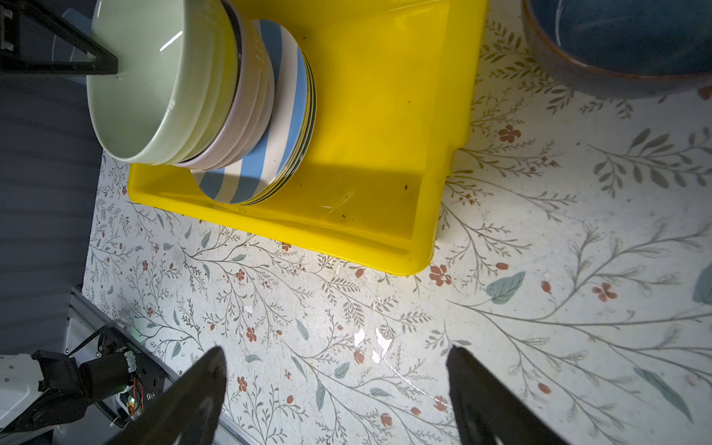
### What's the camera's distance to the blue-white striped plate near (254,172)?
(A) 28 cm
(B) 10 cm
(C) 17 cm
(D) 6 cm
A

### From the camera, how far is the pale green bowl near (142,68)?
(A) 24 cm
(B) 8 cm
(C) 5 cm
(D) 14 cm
A

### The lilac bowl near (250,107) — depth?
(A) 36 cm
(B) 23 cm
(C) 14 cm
B

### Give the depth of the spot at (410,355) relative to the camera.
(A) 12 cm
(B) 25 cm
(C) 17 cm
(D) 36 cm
B

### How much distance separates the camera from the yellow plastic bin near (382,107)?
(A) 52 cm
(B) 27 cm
B

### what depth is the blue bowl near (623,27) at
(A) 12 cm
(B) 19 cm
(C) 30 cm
B

